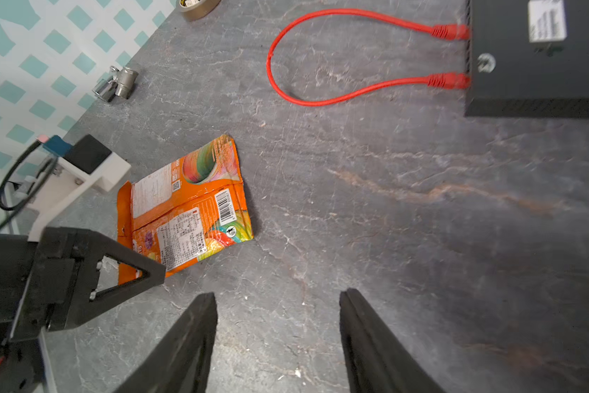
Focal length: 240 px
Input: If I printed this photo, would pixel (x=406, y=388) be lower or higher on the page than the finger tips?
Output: lower
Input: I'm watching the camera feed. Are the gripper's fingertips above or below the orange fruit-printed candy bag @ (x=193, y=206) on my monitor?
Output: below
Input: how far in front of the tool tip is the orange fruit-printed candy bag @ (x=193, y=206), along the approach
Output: roughly 17.0 centimeters
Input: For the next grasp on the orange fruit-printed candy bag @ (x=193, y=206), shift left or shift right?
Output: left
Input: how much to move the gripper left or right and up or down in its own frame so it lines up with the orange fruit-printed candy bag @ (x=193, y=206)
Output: 10.0 centimeters to the left, then 6.5 centimeters down
